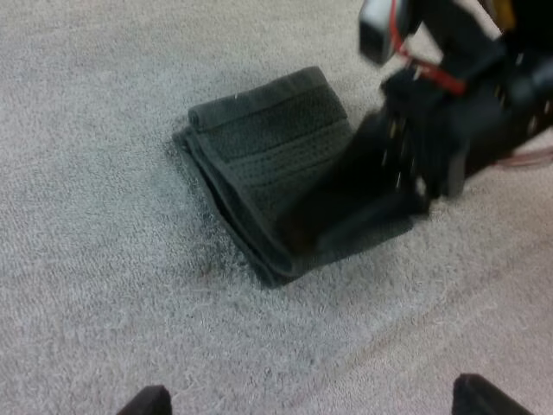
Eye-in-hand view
[INFO] deeper of the point at (225,200) and the point at (107,385): The point at (225,200)
[INFO] depth reading for the folded towel at pixel (269,165): 393 millimeters
[INFO] estimated depth of the point at (53,279): 314 millimeters
[INFO] Distance (the point at (225,200), the folded towel at pixel (269,165)): 47 millimeters
[INFO] camera range to the point at (203,213): 370 millimeters
[INFO] the point at (4,72) distance from lens: 360 millimeters
[INFO] the point at (68,96) camera distance: 370 millimeters
[INFO] depth of the point at (379,299): 393 millimeters
